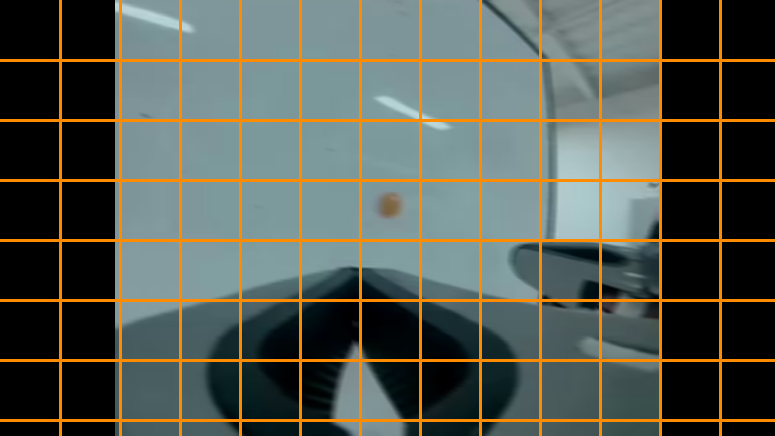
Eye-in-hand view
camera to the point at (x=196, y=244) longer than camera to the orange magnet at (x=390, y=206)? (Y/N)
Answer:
N
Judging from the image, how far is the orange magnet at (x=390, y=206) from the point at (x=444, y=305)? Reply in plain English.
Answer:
That's roughly 0.246 m.
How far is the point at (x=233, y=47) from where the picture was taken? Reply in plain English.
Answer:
Estimated at 0.196 m.
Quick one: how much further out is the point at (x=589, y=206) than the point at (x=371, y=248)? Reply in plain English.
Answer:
Roughly 2.505 m.
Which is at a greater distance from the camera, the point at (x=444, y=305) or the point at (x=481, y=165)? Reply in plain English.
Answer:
Looks like the point at (x=481, y=165).
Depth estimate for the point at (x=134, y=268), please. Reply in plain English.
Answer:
The point at (x=134, y=268) sits about 0.177 m away.
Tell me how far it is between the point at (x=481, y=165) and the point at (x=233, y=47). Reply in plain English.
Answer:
I'd say 0.414 m.
